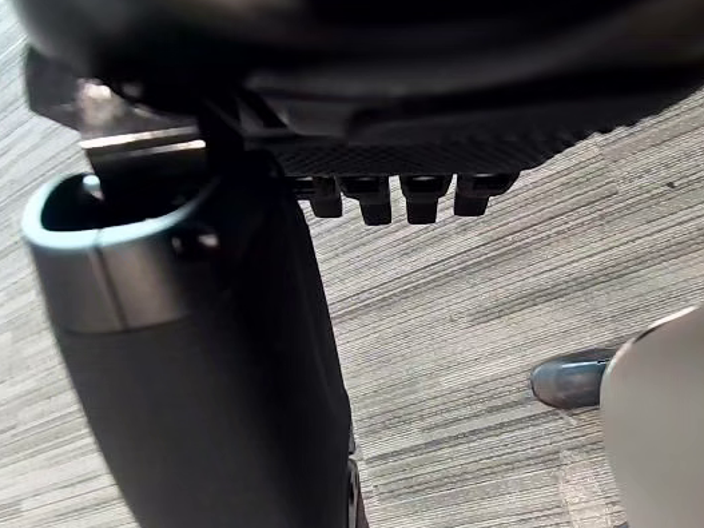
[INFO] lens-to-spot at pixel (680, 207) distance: 496 mm.
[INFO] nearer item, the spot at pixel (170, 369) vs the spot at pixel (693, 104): The spot at pixel (170, 369).
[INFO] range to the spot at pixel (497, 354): 558 mm.
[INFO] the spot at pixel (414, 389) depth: 599 mm.
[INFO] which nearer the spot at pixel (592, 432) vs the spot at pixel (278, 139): The spot at pixel (278, 139).
